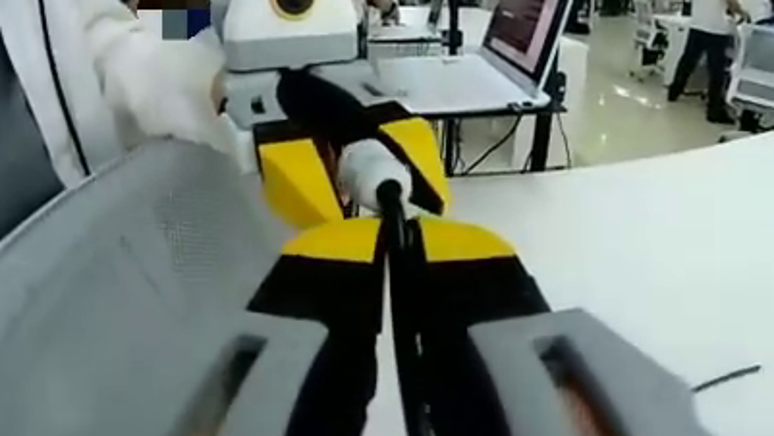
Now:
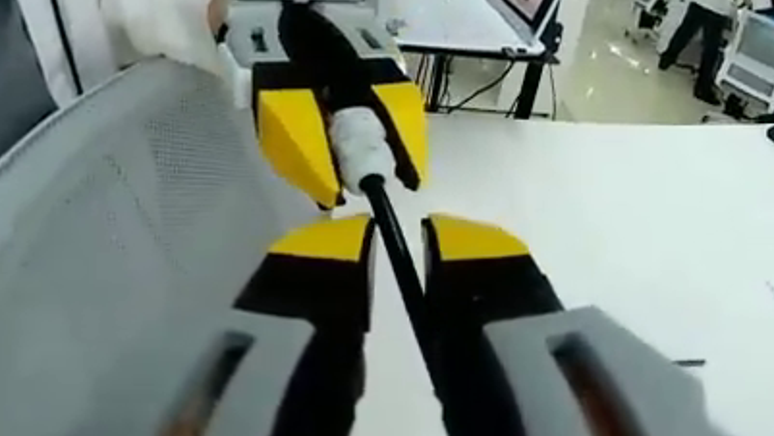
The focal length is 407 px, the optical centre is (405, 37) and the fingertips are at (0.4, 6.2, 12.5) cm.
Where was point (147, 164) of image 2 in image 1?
[157, 237]
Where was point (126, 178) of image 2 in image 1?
[135, 250]
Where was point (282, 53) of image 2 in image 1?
[281, 113]
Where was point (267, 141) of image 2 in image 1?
[272, 194]
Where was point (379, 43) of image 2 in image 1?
[380, 91]
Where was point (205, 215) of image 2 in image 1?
[218, 285]
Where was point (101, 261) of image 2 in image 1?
[113, 329]
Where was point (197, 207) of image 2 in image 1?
[207, 276]
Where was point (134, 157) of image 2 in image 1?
[143, 231]
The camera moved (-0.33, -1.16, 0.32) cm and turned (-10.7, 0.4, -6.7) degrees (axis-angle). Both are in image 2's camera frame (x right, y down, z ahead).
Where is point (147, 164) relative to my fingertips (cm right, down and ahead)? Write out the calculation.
Same point in image 1: (157, 237)
Lens distortion: too large to triangulate
Estimated depth ≈ 21.4 cm
Right of the camera ≈ -16.6 cm
Down from the camera ≈ 8.2 cm
Offset = (right, down, depth) - fingertips = (-16.6, 8.2, 21.4) - (0.4, 6.2, 12.5) = (-17.0, 2.0, 8.9) cm
Would the fingertips close on that exact spot? no
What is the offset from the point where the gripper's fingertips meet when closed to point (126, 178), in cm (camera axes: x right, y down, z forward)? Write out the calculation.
Same point in image 1: (135, 250)
Lens distortion: too large to triangulate
Estimated depth ≈ 19.3 cm
Right of the camera ≈ -16.9 cm
Down from the camera ≈ 8.6 cm
Offset = (right, down, depth) - fingertips = (-16.9, 8.6, 19.3) - (0.4, 6.2, 12.5) = (-17.3, 2.4, 6.8) cm
Would the fingertips close on that exact spot? no
